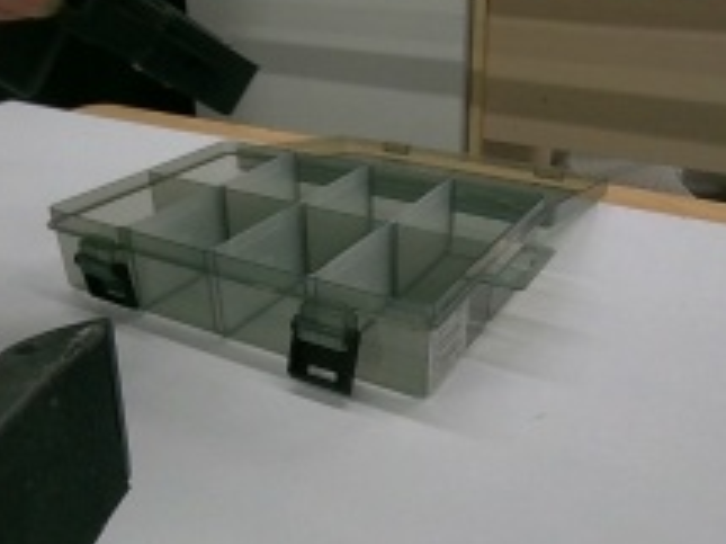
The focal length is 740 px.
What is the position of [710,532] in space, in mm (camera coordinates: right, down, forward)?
(103, 77, 208)

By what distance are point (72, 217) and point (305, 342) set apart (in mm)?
134

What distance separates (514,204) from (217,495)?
206mm

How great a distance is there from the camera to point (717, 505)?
0.217 meters

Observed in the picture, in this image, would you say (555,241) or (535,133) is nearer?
(555,241)

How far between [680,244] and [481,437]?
20.2 cm

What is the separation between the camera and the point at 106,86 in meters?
1.245

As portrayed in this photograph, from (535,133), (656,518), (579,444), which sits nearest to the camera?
(656,518)

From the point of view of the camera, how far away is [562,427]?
254 mm

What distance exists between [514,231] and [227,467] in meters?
0.152

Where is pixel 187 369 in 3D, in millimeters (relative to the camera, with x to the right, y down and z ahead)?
(-69, 39, 293)

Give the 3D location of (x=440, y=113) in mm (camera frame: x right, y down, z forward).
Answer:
(163, -327, 1527)

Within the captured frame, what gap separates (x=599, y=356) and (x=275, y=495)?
14.4cm

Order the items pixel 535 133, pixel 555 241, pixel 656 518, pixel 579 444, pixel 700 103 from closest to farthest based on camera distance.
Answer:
pixel 656 518 → pixel 579 444 → pixel 555 241 → pixel 700 103 → pixel 535 133

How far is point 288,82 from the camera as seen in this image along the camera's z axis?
1.663 metres

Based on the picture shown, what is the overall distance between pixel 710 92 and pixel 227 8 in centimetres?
102.4

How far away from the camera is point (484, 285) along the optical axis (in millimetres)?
281

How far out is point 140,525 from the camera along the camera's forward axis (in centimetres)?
21.9

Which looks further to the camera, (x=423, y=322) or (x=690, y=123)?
(x=690, y=123)

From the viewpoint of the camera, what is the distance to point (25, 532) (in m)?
0.073

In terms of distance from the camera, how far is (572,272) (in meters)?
0.362

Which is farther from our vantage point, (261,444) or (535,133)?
(535,133)

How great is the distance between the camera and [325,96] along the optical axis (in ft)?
5.351
